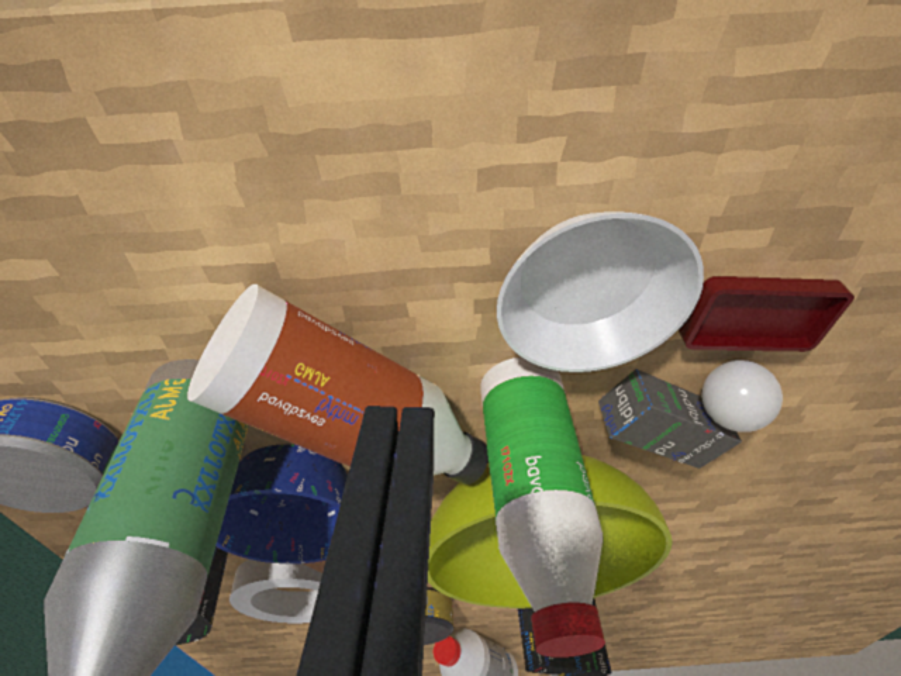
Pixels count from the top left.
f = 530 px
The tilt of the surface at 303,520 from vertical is 20 deg.
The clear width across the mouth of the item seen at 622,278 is 9.5 cm.
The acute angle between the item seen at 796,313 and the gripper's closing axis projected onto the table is 3 deg.
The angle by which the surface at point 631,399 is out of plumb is 0 deg.
